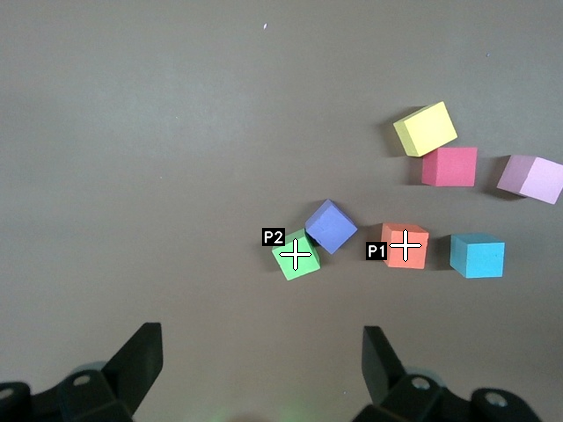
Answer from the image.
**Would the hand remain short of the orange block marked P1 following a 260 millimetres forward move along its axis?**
Yes

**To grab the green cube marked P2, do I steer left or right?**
Right

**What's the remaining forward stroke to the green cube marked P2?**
393 millimetres

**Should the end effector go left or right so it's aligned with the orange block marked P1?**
Right

